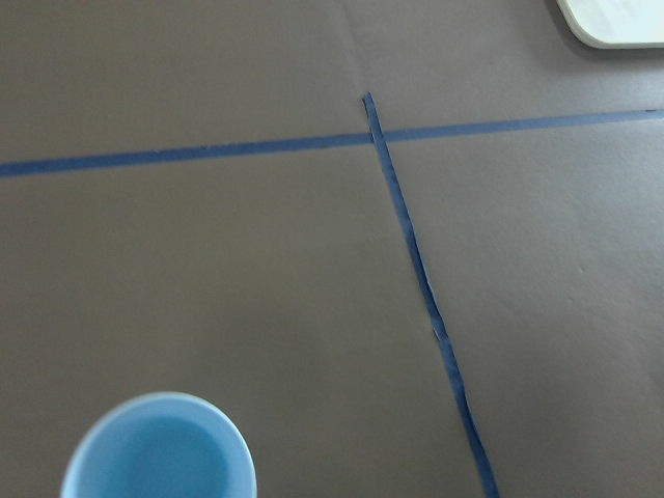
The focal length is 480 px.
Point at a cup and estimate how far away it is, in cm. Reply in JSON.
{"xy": [164, 445], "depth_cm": 27.0}
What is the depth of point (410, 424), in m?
0.315
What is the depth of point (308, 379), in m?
0.309
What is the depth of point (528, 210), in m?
0.398
